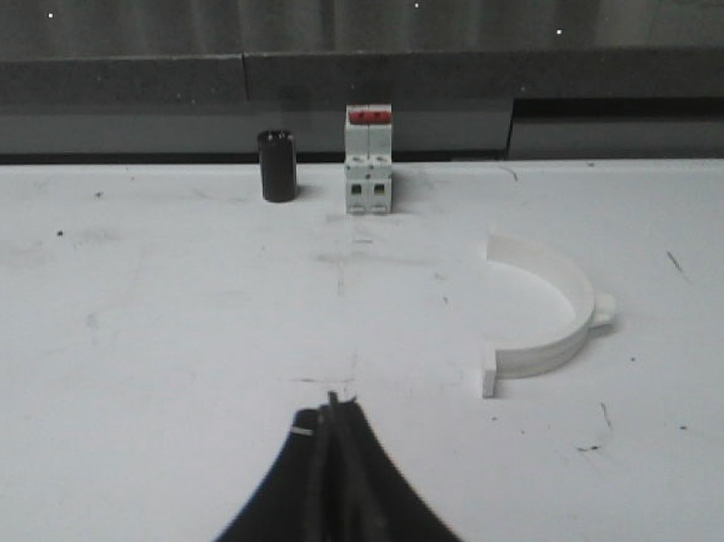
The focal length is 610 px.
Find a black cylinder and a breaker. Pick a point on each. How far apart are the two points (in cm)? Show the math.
Black cylinder: pixel (275, 144), depth ≈ 47.5 cm
Breaker: pixel (369, 124), depth ≈ 45.5 cm
Gap across the image ≈ 7.1 cm
Depth gap = 47.5 - 45.5 = 2.0 cm
Straight-line distance = √(gap across the image² + depth gap²) = √(7.1² + 2.0²) = 7.4 cm
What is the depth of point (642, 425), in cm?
30.4
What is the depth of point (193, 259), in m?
0.442
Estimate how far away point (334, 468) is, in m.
0.089
